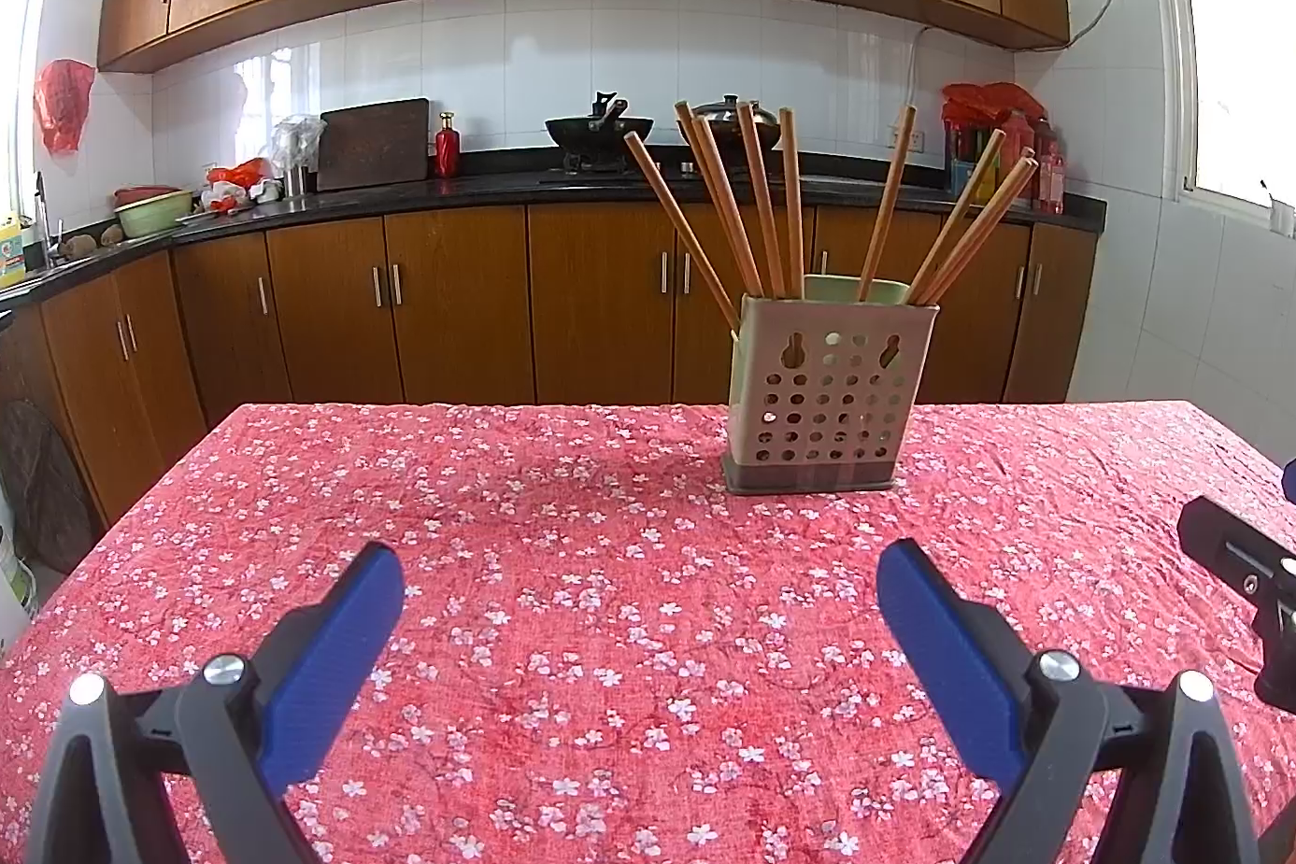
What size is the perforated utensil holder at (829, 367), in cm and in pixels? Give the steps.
Physical size: about 15.4 cm
Edges: (819, 491), (841, 277)
Apparent size = sqrt((841 - 819)^2 + (491 - 277)^2) = 215 px
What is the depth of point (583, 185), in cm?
139.0
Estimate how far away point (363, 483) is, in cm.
38.8
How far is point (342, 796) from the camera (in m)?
0.169
